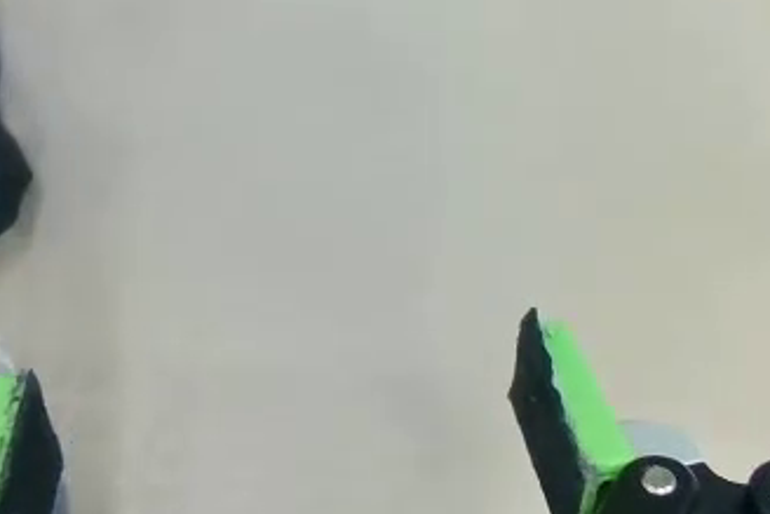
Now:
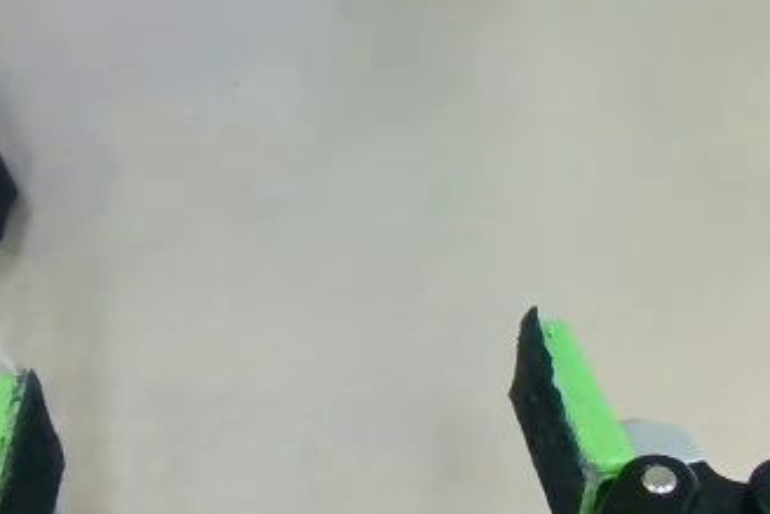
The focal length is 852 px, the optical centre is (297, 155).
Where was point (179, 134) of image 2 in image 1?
[189, 120]
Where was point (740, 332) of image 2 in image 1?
[720, 308]
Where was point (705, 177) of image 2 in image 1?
[685, 161]
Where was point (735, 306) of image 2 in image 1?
[715, 283]
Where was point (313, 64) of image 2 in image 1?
[317, 53]
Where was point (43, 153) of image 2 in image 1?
[56, 138]
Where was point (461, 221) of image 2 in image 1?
[456, 202]
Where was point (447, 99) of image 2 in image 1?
[443, 87]
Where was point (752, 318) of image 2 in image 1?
[731, 295]
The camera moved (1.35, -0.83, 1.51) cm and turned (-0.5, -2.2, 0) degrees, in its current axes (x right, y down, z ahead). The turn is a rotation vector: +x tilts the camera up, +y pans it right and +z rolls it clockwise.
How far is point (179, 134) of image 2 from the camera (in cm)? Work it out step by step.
Match in image 1: (189, 120)
Lens distortion: small
With the camera's turn undone = (189, 120) rotated by (0.5, 2.2, 0) degrees = (222, 113)
Disparity in x = 222 − 179 = 43 px
Pixels from centre = 222 − 297 = -75 px
Depth = (focal length × move right − pixels from centre × move ahead) / disparity = (852 × 1.35 − (-75) × 1.51) / 43 = (1150.2 − (-113.25)) / 43 = 1263.45 / 43 = 29.4 cm
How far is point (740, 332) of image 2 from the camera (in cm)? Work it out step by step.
Match in image 1: (720, 308)
Lens distortion: too large to triangulate
Estimated depth ≈ 29.9 cm
